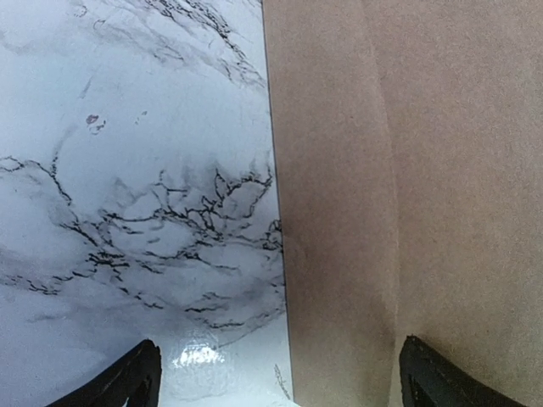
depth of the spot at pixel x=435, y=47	7.5 centimeters
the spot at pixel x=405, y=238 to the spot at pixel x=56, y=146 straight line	12.5 centimeters
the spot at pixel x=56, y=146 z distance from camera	7.7 centimeters
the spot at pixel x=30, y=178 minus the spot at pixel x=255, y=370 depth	-5.5 centimeters
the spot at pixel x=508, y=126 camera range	6.1 centimeters
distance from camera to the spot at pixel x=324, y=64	11.2 centimeters
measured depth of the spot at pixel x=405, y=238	9.3 centimeters
